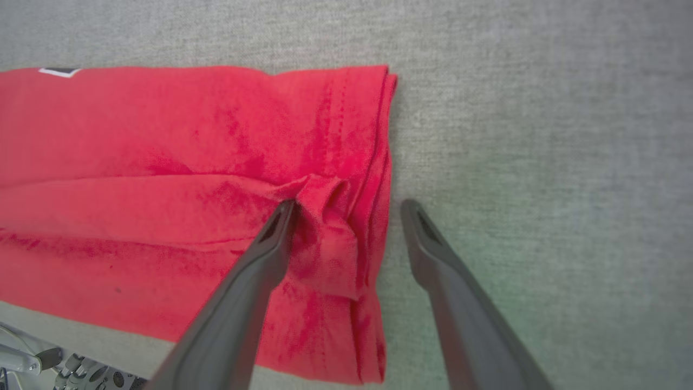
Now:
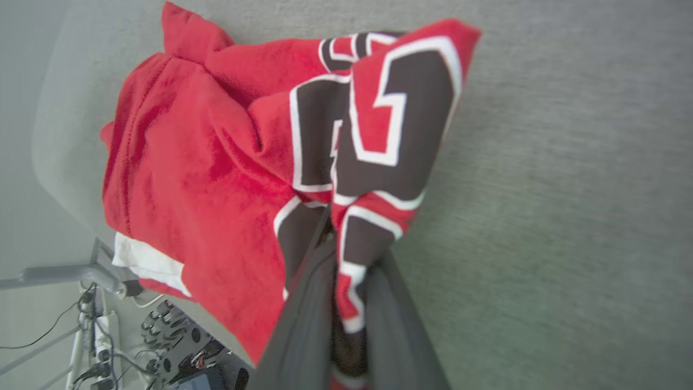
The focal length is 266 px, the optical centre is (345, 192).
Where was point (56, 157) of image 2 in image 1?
out of view
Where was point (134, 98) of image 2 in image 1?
out of view
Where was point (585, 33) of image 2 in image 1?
out of view
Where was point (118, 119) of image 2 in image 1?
out of view
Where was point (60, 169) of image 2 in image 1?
out of view
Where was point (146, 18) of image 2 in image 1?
out of view
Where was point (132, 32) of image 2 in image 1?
out of view
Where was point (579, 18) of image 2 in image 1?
out of view
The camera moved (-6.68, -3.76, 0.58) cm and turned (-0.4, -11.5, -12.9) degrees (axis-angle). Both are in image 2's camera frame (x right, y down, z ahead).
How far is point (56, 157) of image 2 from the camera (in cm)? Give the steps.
Same point in image 1: out of view, so can't triangulate
Depth ~ 30.7 cm
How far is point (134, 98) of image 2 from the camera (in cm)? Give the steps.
Same point in image 1: out of view, so can't triangulate
Depth ~ 16.2 cm
